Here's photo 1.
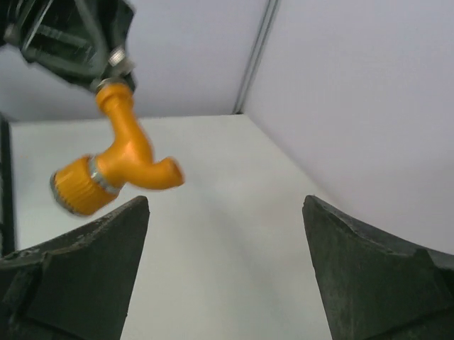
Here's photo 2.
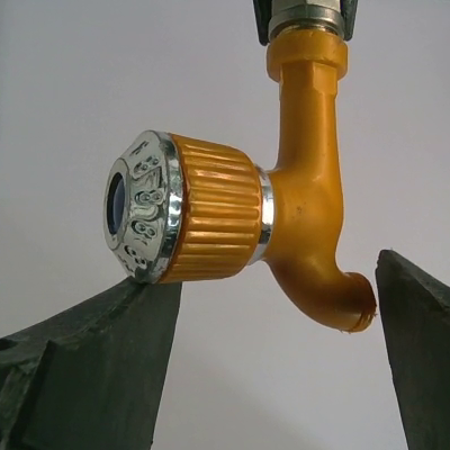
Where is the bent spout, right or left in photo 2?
right
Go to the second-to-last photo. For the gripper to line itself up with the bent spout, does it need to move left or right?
left
